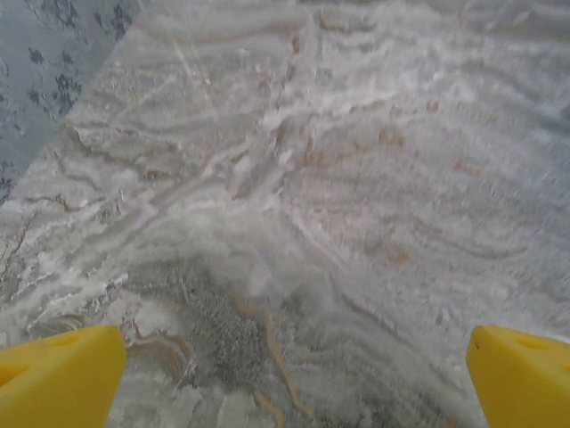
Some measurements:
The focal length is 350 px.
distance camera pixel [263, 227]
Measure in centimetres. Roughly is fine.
18cm.
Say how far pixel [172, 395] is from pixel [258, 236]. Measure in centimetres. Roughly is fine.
8cm.
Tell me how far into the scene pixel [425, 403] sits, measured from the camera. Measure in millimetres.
130mm.
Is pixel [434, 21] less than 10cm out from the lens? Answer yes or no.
No.
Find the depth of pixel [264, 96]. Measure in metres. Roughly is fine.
0.23m.
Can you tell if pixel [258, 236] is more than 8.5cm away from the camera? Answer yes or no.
Yes.
